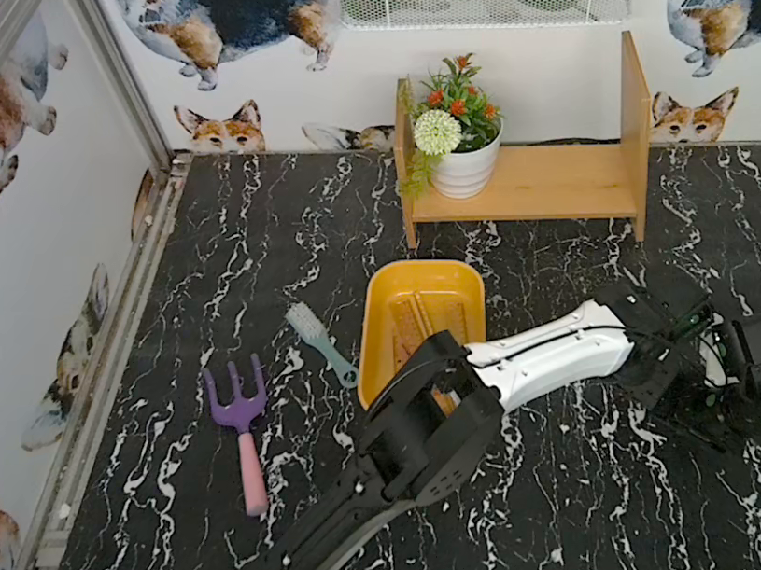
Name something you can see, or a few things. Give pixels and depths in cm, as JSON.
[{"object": "potted flower plant", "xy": [457, 124], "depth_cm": 96.0}, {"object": "wooden shelf", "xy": [440, 181], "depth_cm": 103.2}]
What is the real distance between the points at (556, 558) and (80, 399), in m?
0.694
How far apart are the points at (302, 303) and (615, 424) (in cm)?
47.6
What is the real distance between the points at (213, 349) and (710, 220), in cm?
79.6
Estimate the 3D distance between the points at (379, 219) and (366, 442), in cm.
56.0
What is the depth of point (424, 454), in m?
0.590
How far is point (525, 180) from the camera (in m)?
1.099
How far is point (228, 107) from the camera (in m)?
1.200
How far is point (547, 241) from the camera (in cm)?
111.7
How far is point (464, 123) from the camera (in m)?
0.971
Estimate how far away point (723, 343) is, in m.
0.760
